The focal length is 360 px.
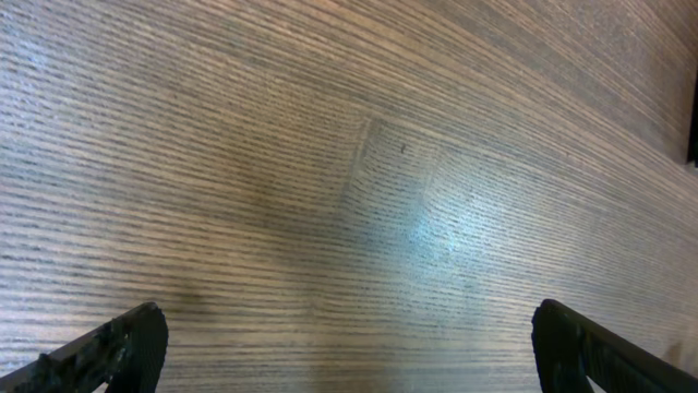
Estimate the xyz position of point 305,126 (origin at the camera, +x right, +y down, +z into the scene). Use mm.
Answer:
(-15, -25, 126)

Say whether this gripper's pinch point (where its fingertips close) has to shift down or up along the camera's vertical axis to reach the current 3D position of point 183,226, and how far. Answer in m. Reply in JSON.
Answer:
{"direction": "up", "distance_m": 0.024}

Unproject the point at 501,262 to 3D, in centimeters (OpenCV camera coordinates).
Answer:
(7.8, 3.3, 18.2)

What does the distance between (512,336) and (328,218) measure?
0.441ft

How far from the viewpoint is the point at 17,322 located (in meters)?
0.100

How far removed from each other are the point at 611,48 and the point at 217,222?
0.714 ft

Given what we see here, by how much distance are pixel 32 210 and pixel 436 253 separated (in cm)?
14.5

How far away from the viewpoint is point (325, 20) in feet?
0.401

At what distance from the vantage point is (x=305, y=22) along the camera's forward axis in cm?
12.0

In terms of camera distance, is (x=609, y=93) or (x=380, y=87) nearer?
(x=380, y=87)

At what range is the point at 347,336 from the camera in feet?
0.489

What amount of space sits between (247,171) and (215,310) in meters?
0.050

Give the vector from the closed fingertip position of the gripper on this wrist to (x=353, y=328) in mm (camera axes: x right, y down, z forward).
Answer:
(3, 22, 55)

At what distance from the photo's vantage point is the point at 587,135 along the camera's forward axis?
193 mm

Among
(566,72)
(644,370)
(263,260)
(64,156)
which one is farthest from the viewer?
(566,72)

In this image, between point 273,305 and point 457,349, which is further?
point 457,349

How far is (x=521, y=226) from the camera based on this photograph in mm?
183

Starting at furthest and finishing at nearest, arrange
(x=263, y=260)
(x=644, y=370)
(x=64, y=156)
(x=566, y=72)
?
(x=566, y=72) → (x=263, y=260) → (x=64, y=156) → (x=644, y=370)

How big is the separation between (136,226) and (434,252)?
0.118 m

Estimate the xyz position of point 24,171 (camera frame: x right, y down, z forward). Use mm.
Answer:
(-88, -7, 95)

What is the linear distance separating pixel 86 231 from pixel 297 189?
6.5cm

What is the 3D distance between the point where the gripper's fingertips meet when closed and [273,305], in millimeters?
46

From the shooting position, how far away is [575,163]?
193 millimetres

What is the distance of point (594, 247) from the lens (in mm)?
215

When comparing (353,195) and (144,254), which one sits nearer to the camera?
(144,254)

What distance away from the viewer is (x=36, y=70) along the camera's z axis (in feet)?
0.303

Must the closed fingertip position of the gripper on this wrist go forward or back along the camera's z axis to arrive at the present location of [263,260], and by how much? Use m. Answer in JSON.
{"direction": "forward", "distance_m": 0.032}
